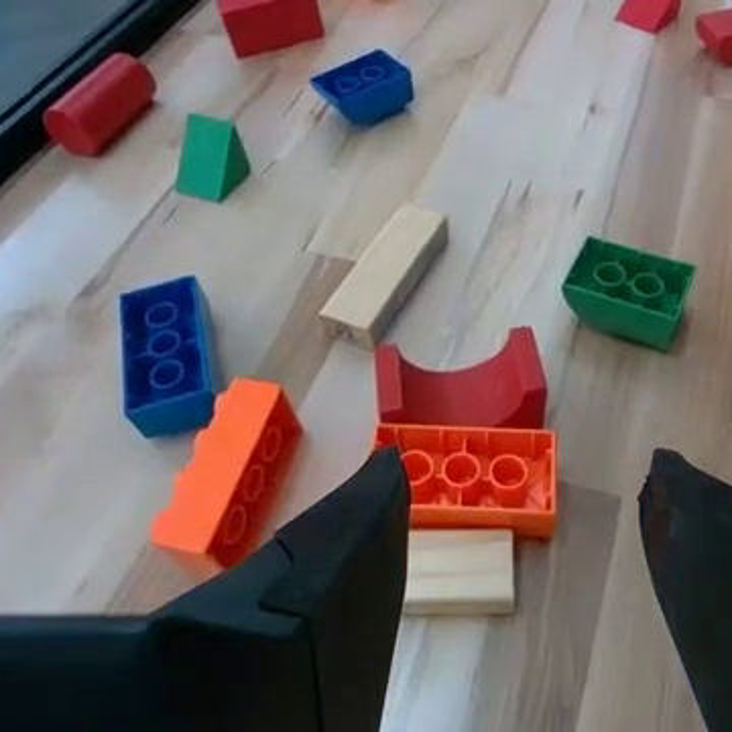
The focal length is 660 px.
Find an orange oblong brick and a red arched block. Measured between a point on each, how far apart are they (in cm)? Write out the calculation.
Orange oblong brick: at (208, 521), depth ≈ 20.6 cm
Red arched block: at (489, 395), depth ≈ 25.0 cm
Difference in the image plane ≈ 9.8 cm
Depth difference = 25.0 - 20.6 = 4.4 cm
Distance = √(difference in the image plane² + depth difference²) = √(9.8² + 4.4²) = 10.7 cm
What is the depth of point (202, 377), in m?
0.250
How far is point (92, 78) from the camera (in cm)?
36.6
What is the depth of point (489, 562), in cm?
21.1
